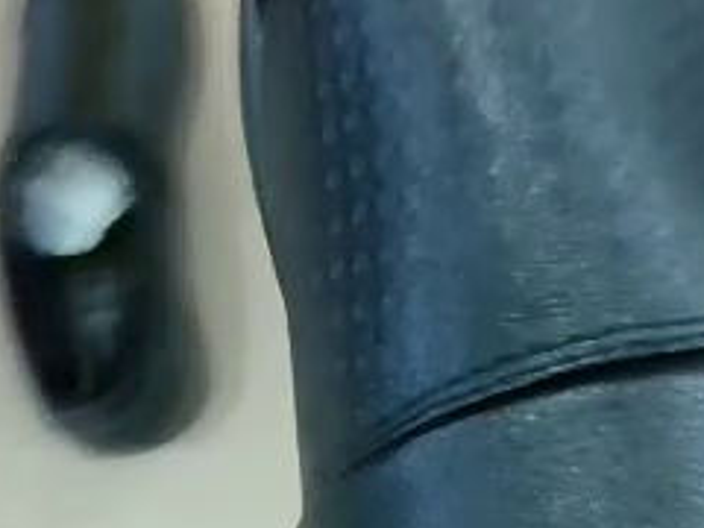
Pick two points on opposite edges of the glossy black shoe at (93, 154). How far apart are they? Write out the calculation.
Physical size ≈ 6.8 cm
Edge pixels: (5, 157), (181, 152)
Size in the image = √((181 − 5)² + (157 − 152)²) = 176 px
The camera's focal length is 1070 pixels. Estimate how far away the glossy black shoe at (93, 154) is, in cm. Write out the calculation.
Distance = focal length × physical size ÷ size in the image = 1070 × 6.8 ÷ 176 = 41.3 cm
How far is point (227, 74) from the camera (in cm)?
46.4
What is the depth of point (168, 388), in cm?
39.9
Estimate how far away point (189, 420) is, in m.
0.435
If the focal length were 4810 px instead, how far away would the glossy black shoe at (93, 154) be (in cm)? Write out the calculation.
Distance = focal length × physical size ÷ size in the image = 4810 × 6.8 ÷ 176 = 185.8 cm
